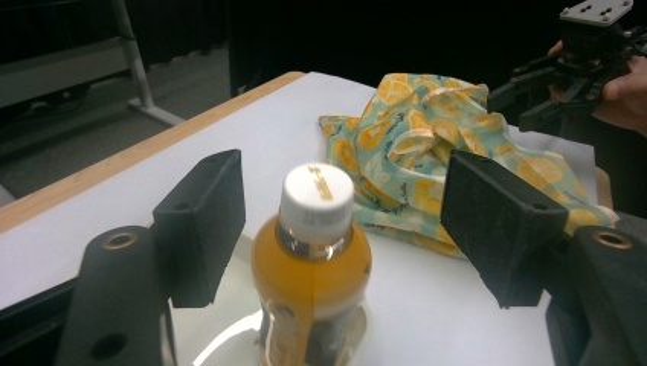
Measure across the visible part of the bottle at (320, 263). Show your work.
Real span ~ 5.6 cm
Edge pixels: (252, 263), (371, 263)
Apparent span = 371 - 252 = 119 px
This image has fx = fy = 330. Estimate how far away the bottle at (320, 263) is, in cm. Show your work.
Depth = focal length * real span / apparent span = 330 * 5.6 / 119 = 15.5 cm
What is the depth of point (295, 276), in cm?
14.4
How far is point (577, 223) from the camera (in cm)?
26.3
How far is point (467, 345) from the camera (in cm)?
26.2
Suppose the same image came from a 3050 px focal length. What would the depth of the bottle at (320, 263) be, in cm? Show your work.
Depth = focal length * real span / apparent span = 3050 * 5.6 / 119 = 143.5 cm
